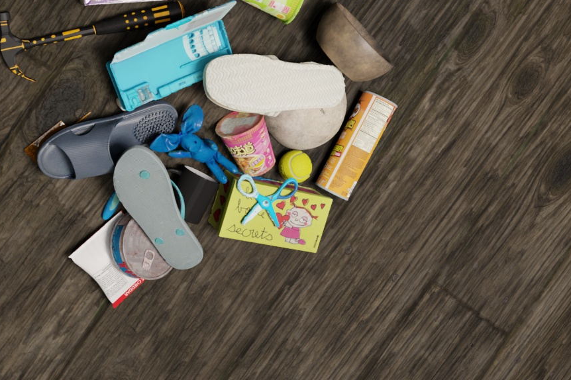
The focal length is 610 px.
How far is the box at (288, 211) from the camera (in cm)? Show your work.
Edge pixels: (214, 203), (326, 221)
True span: about 22.8 cm
Apparent span = sqrt((326 - 214)^2 + (221 - 203)^2) = 113 px
Distance = focal length * true span / apparent span = 610 * 22.8 / 113 = 123.1 cm
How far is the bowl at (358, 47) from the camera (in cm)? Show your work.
Edge pixels: (323, 14), (378, 77)
True span: about 15.7 cm
Apparent span = sqrt((378 - 323)^2 + (77 - 14)^2) = 84 px
Distance = focal length * true span / apparent span = 610 * 15.7 / 84 = 114.0 cm
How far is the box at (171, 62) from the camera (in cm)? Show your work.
Edge pixels: (106, 63), (233, 6)
True span: about 24.2 cm
Apparent span = sqrt((233 - 106)^2 + (63 - 6)^2) = 139 px
Distance = focal length * true span / apparent span = 610 * 24.2 / 139 = 106.2 cm
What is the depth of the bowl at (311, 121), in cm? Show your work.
Edge pixels: (269, 132), (346, 94)
True span: about 16.8 cm
Apparent span = sqrt((346 - 269)^2 + (132 - 94)^2) = 86 px
Distance = focal length * true span / apparent span = 610 * 16.8 / 86 = 119.2 cm
